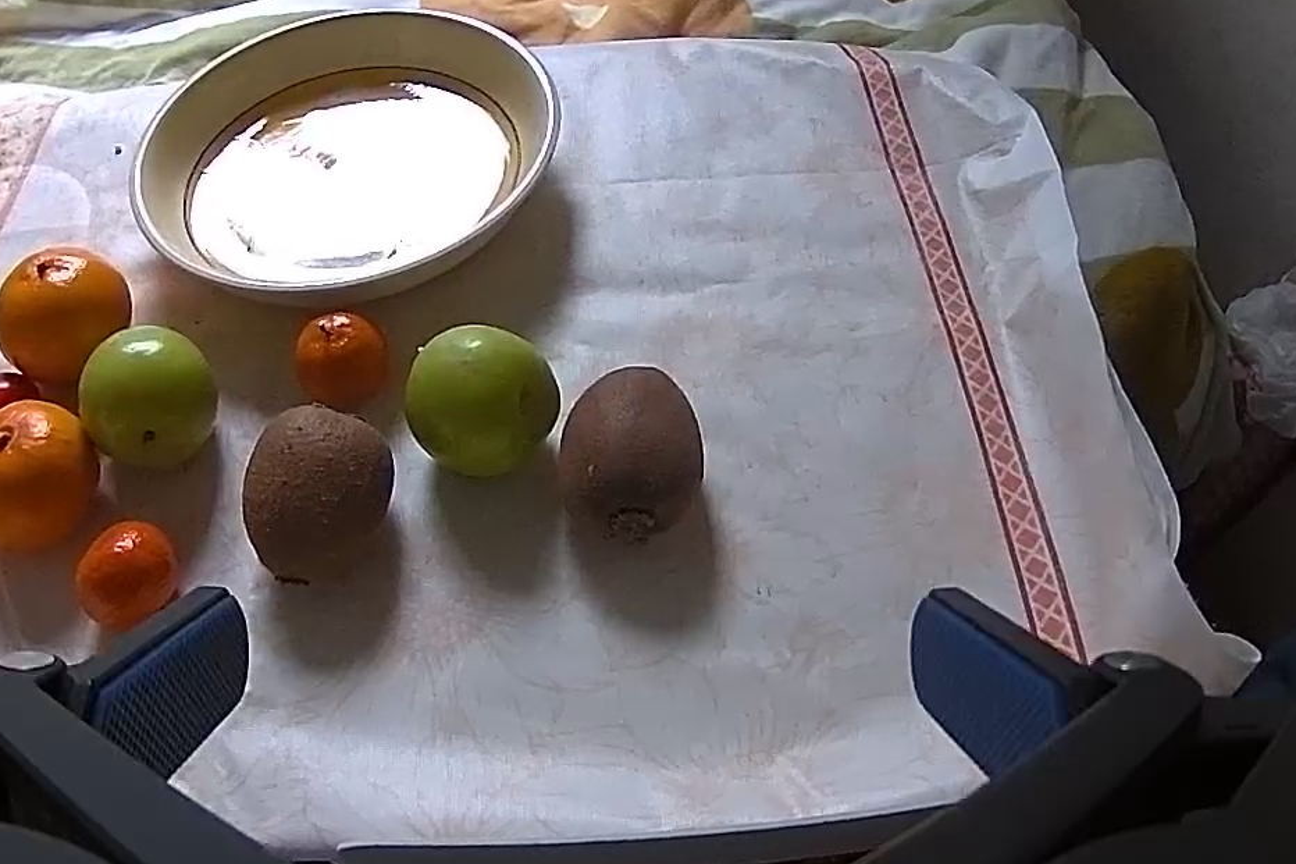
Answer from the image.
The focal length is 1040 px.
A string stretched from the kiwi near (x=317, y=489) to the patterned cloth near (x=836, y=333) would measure 22 centimetres.
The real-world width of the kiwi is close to 5 centimetres.
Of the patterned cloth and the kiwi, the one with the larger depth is the patterned cloth.
